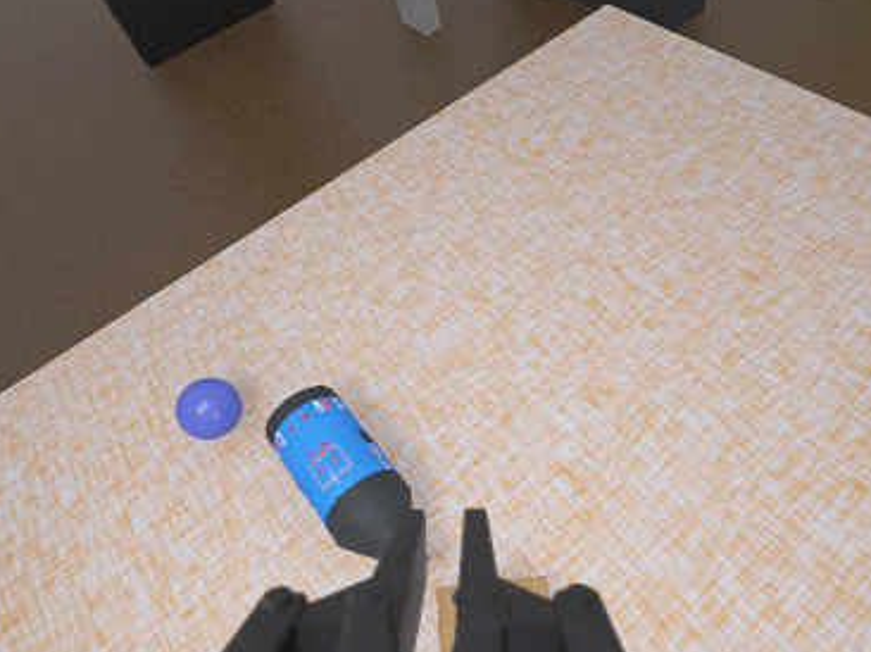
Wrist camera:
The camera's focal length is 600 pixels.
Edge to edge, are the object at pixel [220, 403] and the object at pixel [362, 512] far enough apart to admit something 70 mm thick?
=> No.
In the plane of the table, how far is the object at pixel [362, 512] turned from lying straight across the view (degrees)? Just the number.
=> 53
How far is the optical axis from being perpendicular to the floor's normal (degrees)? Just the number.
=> 54
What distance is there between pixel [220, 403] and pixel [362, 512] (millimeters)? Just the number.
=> 183
